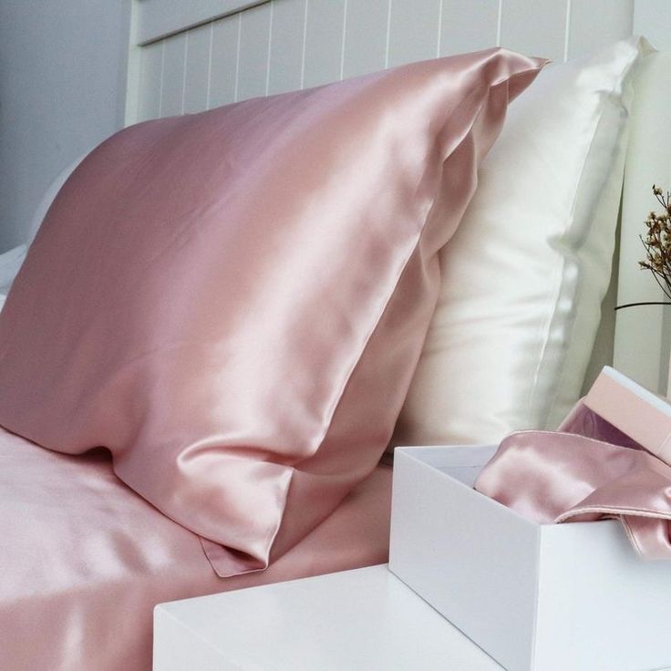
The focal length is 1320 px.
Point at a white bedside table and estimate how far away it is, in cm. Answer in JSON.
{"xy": [313, 627], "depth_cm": 106.3}
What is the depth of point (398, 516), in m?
1.164
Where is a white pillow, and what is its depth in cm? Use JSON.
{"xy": [528, 263], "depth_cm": 136.8}
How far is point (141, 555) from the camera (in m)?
1.147
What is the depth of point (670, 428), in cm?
101.0
